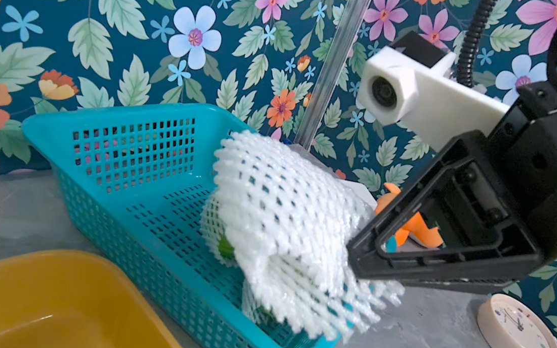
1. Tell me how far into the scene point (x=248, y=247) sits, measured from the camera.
It's about 0.133 meters away.
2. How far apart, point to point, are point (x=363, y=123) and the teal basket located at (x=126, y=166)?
approx 0.516 meters
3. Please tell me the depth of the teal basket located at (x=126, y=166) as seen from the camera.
Its depth is about 0.467 meters.
